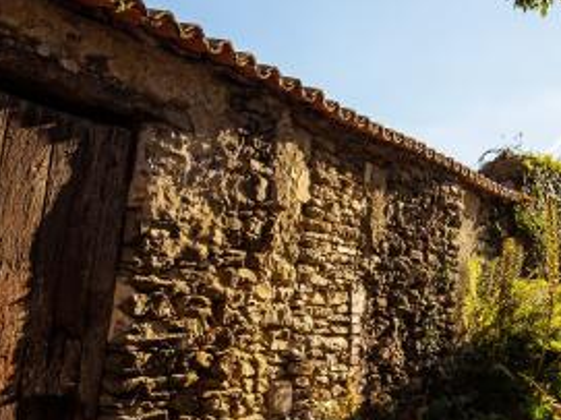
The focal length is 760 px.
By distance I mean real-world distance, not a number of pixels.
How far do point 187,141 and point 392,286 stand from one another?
118 inches

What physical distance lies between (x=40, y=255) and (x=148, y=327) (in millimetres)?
761

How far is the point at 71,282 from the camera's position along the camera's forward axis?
4555mm

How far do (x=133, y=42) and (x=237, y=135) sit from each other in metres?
0.99

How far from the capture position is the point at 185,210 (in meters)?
5.02

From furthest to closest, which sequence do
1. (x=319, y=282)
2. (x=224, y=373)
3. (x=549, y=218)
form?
(x=549, y=218) > (x=319, y=282) > (x=224, y=373)

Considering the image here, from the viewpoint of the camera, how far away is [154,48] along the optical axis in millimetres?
4832

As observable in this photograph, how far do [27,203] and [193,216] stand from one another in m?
1.05

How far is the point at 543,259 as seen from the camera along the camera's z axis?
1054 cm

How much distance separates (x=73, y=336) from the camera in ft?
14.9

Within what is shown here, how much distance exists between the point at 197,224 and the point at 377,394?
2.79 meters

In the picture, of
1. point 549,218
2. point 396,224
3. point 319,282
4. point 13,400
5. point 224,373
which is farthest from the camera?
point 549,218

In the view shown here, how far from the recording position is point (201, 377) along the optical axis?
5076 mm

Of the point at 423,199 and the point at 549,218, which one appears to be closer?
the point at 423,199

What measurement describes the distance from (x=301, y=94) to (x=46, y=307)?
2306mm

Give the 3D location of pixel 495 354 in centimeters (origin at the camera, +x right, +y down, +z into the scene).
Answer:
(230, 156, 794)

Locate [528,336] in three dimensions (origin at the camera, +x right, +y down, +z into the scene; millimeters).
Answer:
(2669, 1368, 7922)

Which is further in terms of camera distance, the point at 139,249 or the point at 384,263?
the point at 384,263

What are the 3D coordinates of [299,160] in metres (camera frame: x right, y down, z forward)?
(0.15, -0.39, 5.96)

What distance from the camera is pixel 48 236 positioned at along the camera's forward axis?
4470mm

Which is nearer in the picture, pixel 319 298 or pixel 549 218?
pixel 319 298

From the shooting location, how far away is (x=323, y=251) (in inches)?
248

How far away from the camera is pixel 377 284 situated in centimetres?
704
